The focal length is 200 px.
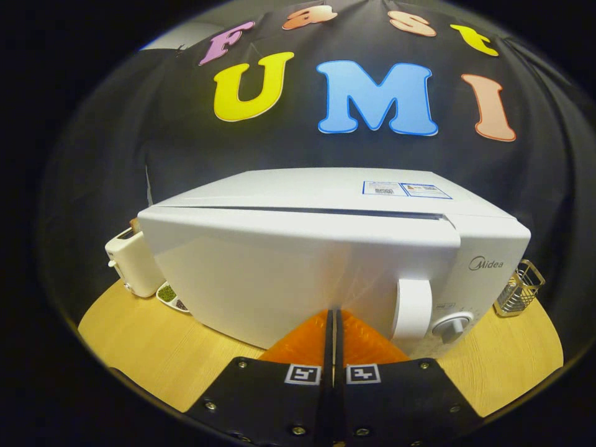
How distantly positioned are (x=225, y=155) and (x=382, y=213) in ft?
2.089

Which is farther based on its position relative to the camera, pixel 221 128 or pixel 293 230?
pixel 221 128

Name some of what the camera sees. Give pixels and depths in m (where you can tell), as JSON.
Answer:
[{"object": "white dish", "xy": [172, 297], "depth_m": 0.378}, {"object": "sticker", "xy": [408, 187]}, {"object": "light wooden table", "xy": [141, 347]}, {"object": "black cloth wall", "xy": [122, 136]}, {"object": "round knob", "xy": [452, 324], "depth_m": 0.112}, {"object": "pale toaster", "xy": [132, 261]}]

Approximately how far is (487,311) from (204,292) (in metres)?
0.284

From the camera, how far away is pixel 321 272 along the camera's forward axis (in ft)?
0.401

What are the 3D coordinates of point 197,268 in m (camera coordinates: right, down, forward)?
(-0.100, 0.047, 0.176)

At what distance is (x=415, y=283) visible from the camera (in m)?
0.102

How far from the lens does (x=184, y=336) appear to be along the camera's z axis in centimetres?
27.7

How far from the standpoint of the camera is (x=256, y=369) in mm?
64

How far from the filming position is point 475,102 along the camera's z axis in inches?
11.97

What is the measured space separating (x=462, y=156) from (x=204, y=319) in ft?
2.355

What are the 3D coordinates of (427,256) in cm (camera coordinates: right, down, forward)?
(7.1, 2.1, 9.5)

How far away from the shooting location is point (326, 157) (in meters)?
0.529

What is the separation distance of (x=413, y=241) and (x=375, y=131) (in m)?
0.488

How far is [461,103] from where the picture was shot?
32.8 centimetres

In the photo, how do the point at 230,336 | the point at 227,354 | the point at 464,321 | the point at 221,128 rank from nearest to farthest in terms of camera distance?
the point at 464,321 < the point at 227,354 < the point at 230,336 < the point at 221,128

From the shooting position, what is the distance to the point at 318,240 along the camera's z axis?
4.41 inches

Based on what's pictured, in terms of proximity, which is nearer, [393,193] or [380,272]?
[380,272]
